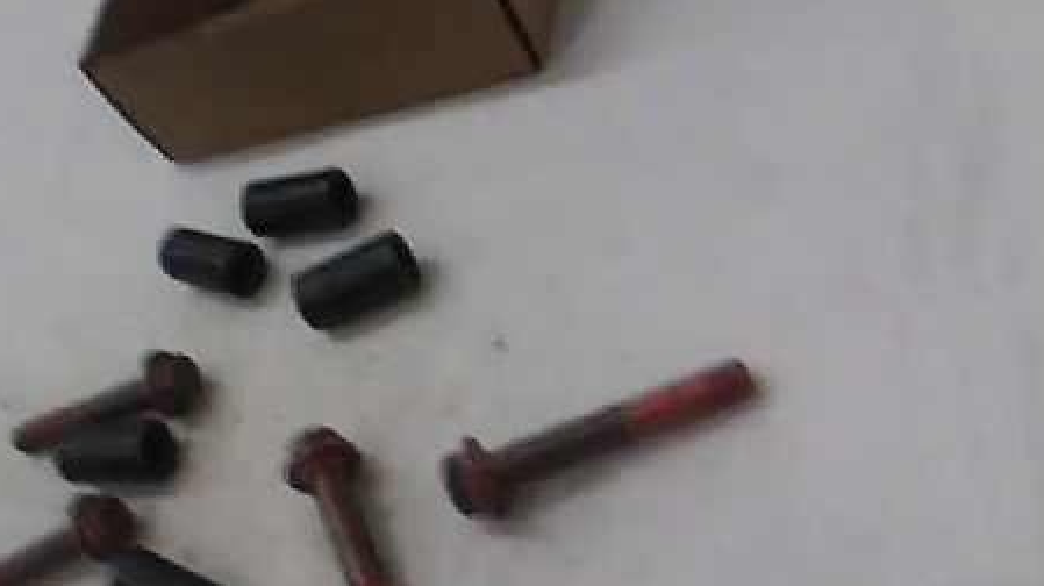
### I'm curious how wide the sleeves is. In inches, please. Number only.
0.8

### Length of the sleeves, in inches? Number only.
1.5

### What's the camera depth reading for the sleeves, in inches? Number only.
12.9

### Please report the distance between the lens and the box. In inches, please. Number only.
14.3

